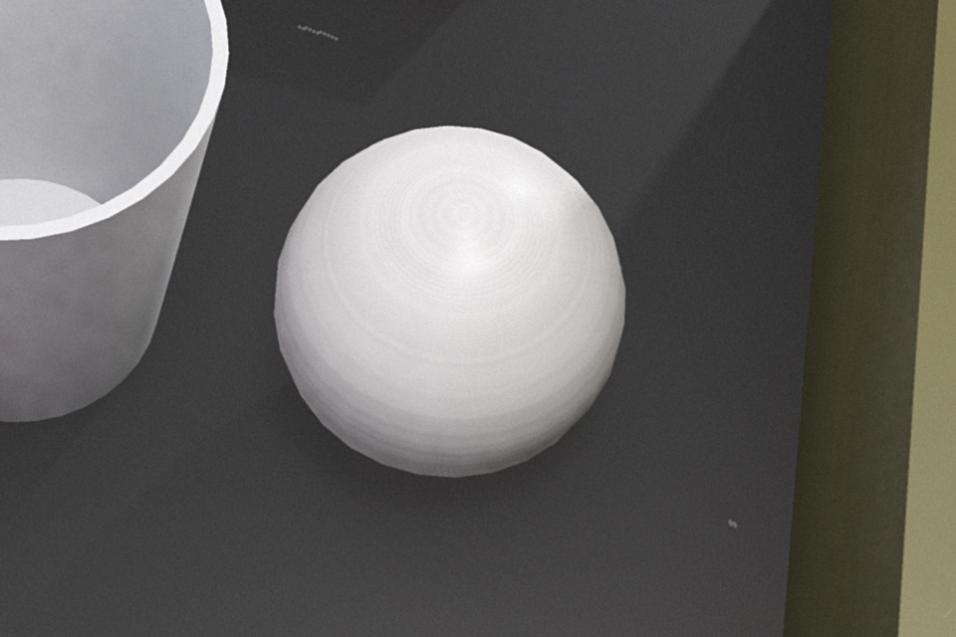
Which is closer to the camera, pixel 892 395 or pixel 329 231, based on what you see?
pixel 892 395

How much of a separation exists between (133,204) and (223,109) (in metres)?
0.134

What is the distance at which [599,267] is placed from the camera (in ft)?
2.601

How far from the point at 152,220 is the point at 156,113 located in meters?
0.058

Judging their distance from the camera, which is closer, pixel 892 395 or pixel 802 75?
pixel 892 395

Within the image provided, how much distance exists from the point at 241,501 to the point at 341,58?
0.116m

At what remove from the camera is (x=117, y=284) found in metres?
0.777

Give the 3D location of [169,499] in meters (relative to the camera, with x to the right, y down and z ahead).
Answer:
(-0.066, 0.039, 0.825)

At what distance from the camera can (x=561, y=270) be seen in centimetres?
78.3

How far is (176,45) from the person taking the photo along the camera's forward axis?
0.789 meters

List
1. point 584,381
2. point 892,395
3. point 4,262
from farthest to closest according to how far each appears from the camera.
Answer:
point 584,381, point 4,262, point 892,395

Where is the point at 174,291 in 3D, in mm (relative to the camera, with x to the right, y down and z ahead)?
(-67, -6, 850)

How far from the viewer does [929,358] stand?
2.169 feet

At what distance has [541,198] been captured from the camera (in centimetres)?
78.7

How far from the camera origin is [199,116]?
752 millimetres

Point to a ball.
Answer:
(449, 302)

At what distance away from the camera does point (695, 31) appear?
2.932 feet

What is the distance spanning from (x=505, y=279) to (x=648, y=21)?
0.137 m
